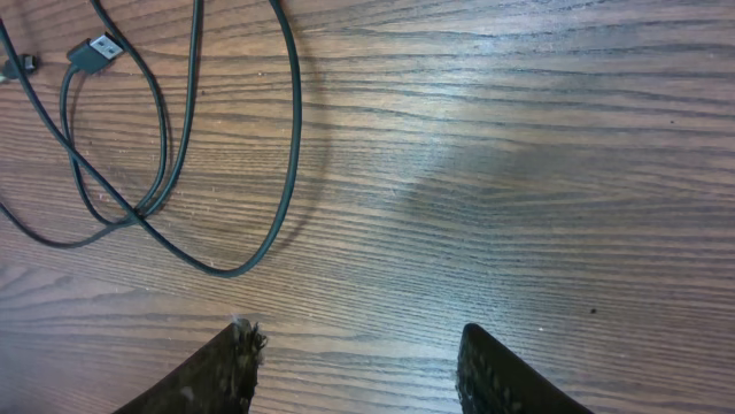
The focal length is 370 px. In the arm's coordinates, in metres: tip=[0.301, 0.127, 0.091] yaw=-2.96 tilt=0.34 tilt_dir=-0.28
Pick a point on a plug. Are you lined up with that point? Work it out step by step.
Plug: pixel (93, 53)
Where the gripper would land: (426, 223)
Gap right in the image ≈ -0.197 m
Gap up in the image ≈ 0.085 m
Image right, in the arm's axes = (cos(yaw), sin(yaw)) = (cos(-2.96), sin(-2.96)) = (-0.984, -0.181)
Image up, in the arm's axes = (-sin(yaw), cos(yaw)) = (0.181, -0.984)
Move = gap right × image right + gap up × image up = -0.197 × (-0.984, -0.181) + 0.085 × (0.181, -0.984) = (0.209, -0.048) m
Target = tip + move = (0.301, 0.127) + (0.209, -0.048) = (0.510, 0.079) m
Length of the move = √(0.209² + (-0.048)²) = 0.214 m
Lined up (within 0.02 m)? 0.214 ≥ 0.02, so no
